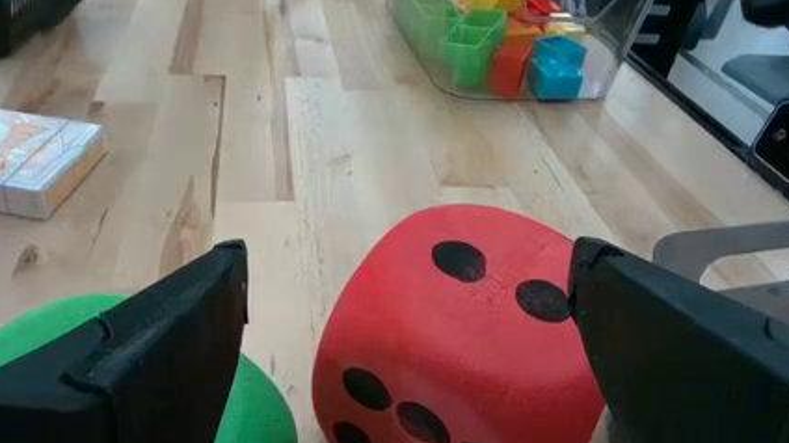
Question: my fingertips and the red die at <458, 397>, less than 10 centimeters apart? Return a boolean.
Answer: True

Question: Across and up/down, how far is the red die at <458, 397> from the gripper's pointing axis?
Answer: Right 1.6 centimeters and down 5.6 centimeters

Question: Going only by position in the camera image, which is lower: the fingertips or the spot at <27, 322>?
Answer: The spot at <27, 322>

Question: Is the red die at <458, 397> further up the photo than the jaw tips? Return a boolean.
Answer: False

